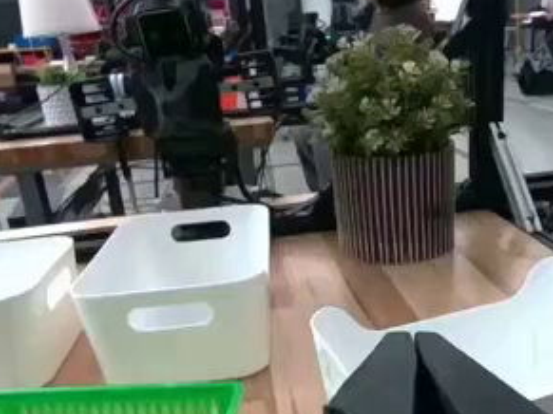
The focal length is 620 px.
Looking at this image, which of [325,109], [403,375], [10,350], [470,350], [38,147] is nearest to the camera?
[403,375]

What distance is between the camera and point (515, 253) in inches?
25.14

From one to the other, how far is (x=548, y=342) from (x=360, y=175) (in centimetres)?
26.8

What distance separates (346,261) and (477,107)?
0.26m

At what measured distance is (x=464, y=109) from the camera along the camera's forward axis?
62.3cm

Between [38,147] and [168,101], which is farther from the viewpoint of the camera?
[38,147]

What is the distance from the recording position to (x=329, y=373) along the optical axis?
0.36 m

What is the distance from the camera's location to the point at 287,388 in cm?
45.1

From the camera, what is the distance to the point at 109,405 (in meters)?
0.38

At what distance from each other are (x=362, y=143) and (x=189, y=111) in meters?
0.19

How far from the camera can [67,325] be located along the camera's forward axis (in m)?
0.56

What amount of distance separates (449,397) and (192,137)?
0.67 meters

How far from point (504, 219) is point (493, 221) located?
0.058 feet

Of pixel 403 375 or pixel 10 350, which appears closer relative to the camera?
pixel 403 375

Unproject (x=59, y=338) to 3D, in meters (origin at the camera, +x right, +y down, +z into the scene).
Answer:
(-0.182, 0.113, 0.545)

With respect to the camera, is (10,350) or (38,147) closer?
(10,350)

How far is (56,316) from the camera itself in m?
0.54

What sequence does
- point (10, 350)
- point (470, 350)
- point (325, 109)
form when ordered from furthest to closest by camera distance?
point (325, 109) → point (10, 350) → point (470, 350)

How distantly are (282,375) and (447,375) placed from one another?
404 millimetres

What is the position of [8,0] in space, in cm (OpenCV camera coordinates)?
(-187.6, -145.5, 479.1)

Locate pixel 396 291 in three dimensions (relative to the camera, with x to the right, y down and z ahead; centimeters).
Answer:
(11.7, 8.2, 58.7)

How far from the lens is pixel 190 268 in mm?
641

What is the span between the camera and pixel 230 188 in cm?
81.7
